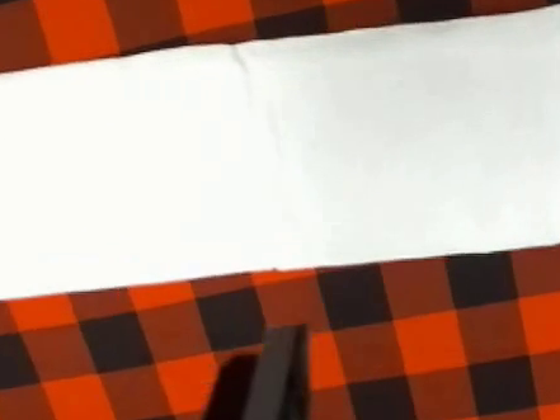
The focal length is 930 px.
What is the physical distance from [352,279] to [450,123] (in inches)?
4.63

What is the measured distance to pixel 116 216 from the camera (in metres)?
0.592

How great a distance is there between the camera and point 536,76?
20.33 inches

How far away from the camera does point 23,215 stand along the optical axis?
0.601 m

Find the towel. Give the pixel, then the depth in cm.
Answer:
[459,137], 53.7 cm

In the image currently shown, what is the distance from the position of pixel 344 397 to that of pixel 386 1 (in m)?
0.259

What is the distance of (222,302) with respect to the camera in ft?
1.973

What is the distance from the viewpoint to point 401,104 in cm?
53.6

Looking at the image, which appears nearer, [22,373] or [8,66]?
[8,66]

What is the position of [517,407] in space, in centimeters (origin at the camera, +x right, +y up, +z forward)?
(15.7, -13.1, 59.7)

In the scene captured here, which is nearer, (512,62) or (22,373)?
(512,62)

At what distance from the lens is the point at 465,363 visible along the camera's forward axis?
0.590 metres

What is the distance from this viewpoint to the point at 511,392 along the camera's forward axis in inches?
23.33

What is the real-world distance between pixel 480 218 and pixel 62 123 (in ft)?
0.838

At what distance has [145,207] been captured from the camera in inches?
23.11

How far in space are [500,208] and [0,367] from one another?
349mm

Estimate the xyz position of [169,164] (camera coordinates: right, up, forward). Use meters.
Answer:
(-0.065, 0.027, 0.574)
